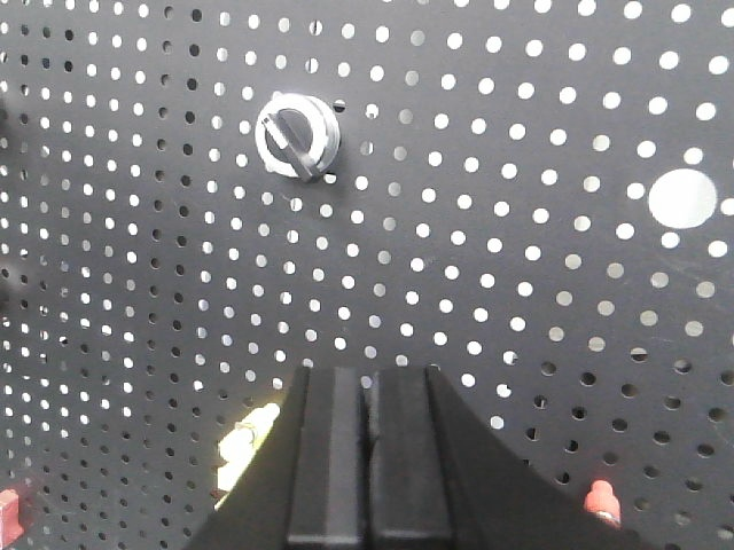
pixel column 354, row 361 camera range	0.28 metres
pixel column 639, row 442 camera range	0.24 metres
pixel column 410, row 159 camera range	0.26 metres
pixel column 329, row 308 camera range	0.28 metres
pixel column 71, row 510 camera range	0.38 metres
